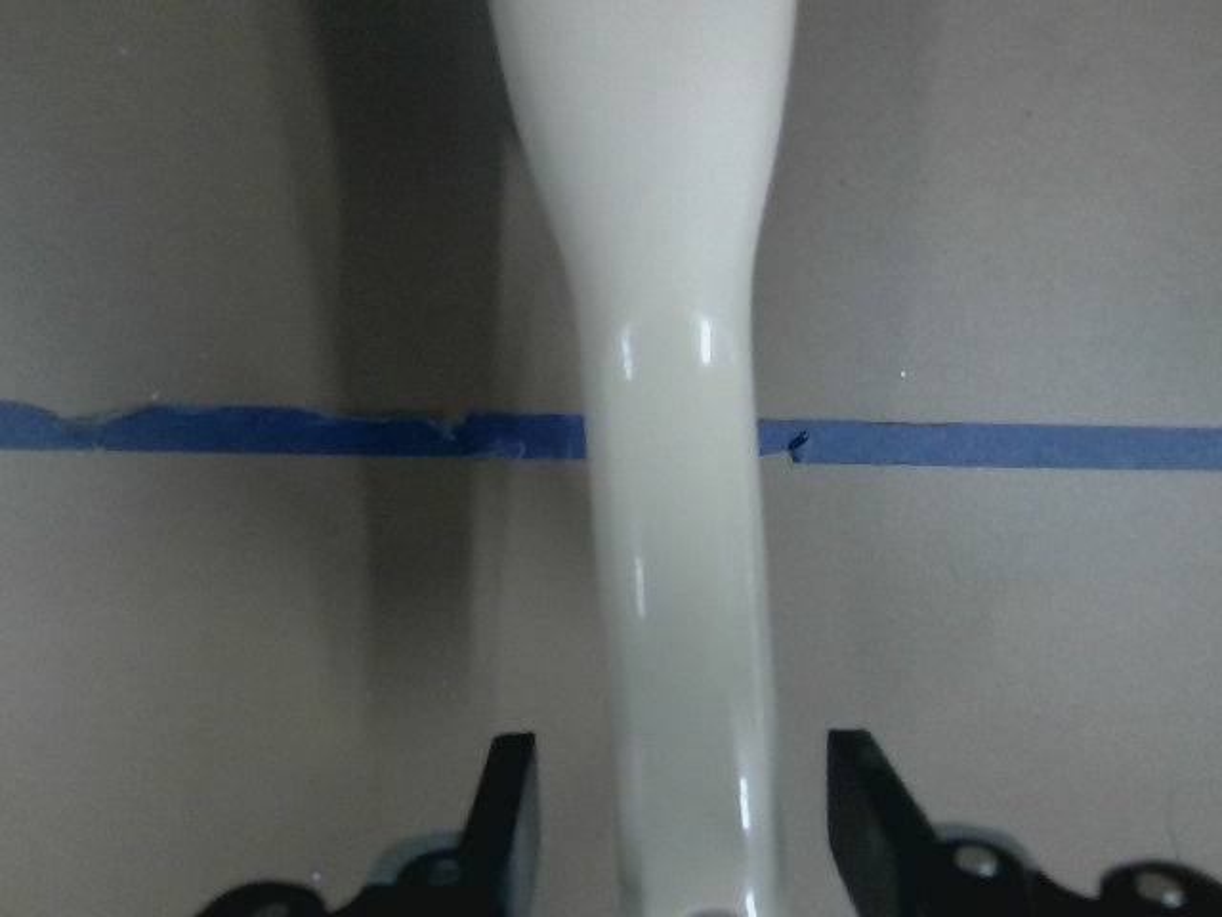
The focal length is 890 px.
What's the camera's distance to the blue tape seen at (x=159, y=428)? I'd estimate 172mm.
